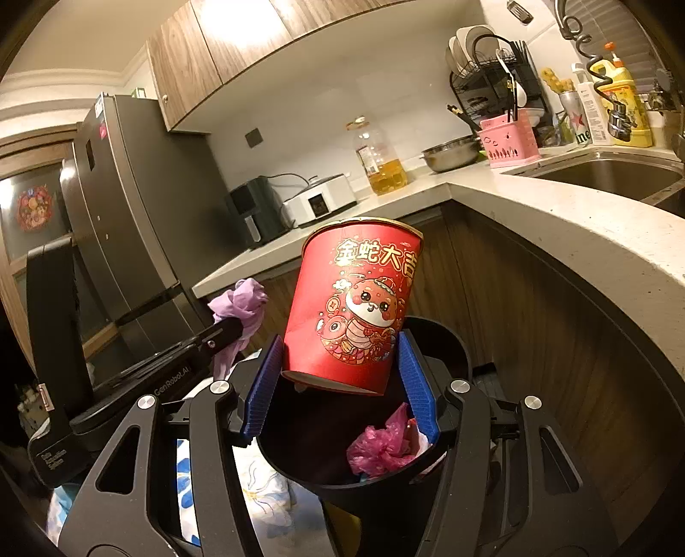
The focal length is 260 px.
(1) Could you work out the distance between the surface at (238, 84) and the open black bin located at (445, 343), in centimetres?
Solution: 121.7
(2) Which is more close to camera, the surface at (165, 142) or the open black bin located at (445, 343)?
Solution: open black bin located at (445, 343)
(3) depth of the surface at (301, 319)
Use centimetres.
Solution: 12.2
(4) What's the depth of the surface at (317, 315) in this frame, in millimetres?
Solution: 117
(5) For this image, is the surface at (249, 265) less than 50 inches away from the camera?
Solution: yes
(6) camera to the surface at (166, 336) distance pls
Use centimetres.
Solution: 91.2
